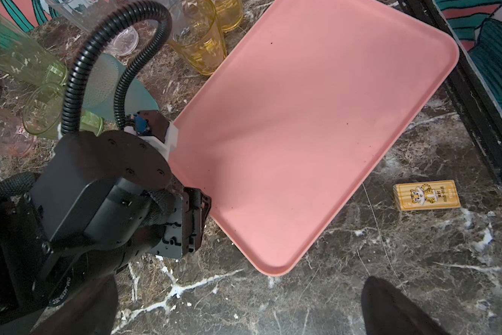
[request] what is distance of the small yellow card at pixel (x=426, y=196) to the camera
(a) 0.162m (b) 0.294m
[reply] b
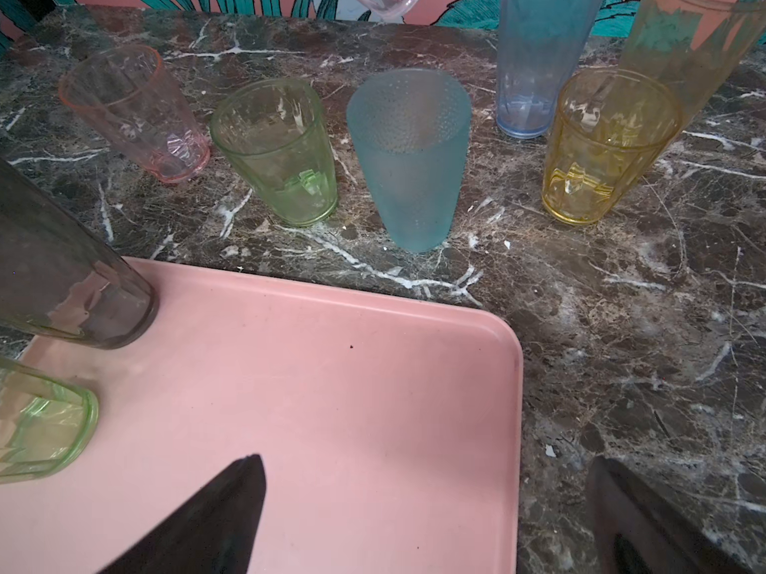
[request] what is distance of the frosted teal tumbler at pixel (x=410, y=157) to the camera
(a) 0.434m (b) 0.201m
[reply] b
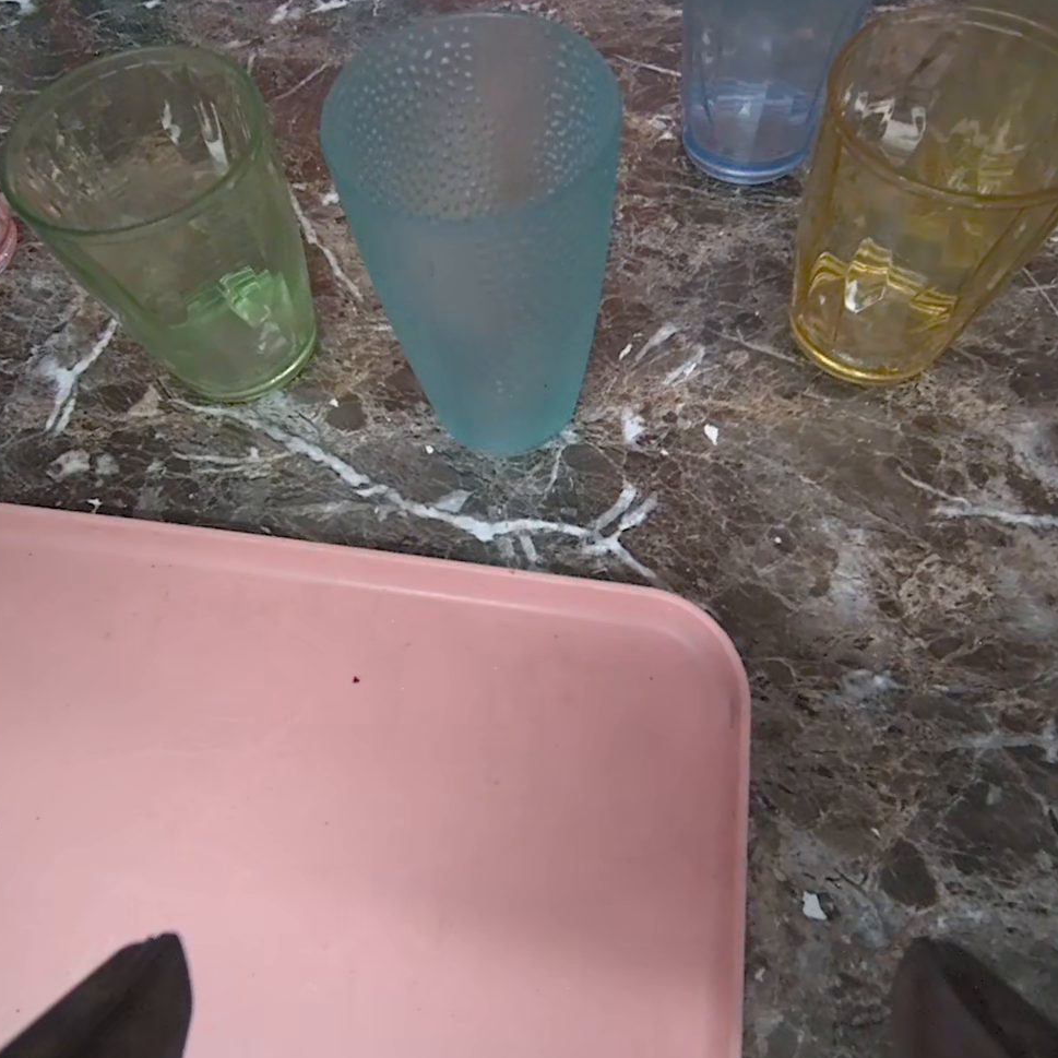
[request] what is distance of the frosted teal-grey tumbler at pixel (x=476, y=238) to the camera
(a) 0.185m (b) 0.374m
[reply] a
